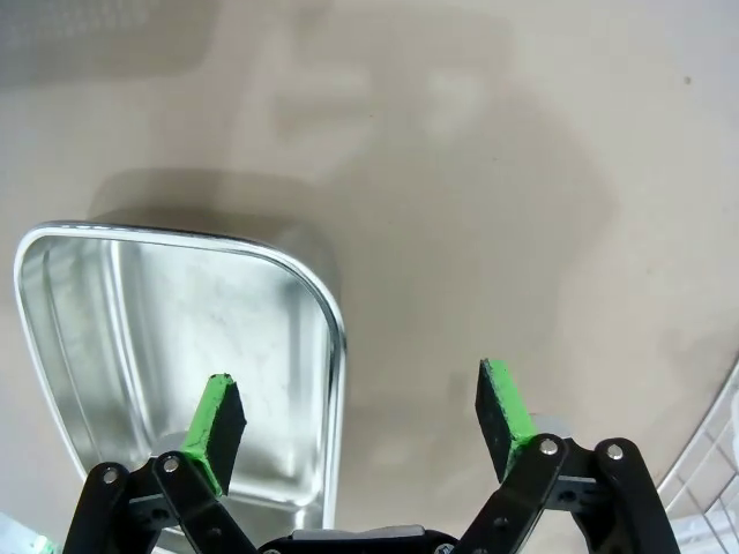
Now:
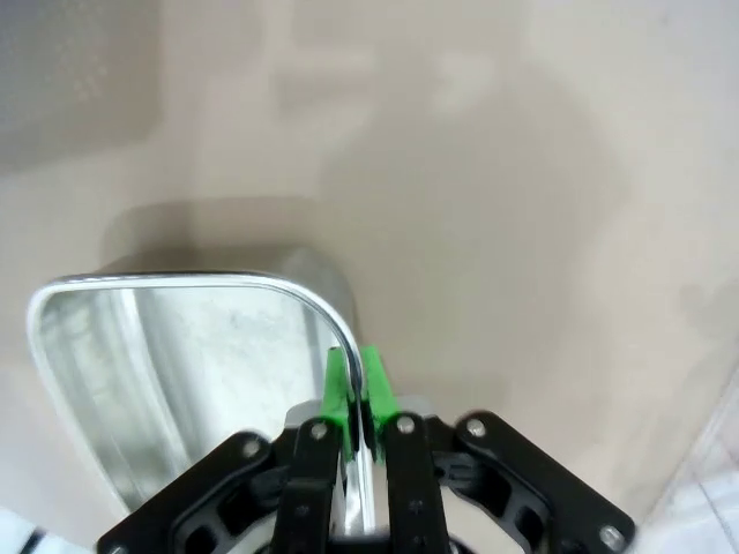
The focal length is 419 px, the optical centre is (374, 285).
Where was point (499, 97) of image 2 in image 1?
[532, 117]
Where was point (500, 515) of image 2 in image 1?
on the gripper
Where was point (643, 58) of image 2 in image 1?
[668, 105]
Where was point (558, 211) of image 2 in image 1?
[567, 236]
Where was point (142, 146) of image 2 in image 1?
[165, 100]
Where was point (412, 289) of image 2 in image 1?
[416, 290]
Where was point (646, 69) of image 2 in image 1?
[668, 116]
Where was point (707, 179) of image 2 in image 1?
[706, 228]
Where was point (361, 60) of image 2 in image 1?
[408, 56]
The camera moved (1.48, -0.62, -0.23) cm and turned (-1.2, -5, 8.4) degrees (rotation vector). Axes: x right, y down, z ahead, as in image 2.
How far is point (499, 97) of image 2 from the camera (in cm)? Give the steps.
Match in image 1: (532, 117)
Lens distortion: too large to triangulate
Estimated depth ~ 12.8 cm
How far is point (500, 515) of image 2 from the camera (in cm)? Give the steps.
Match in image 1: it moves with the camera, so can't triangulate
Estimated depth ~ 9.3 cm
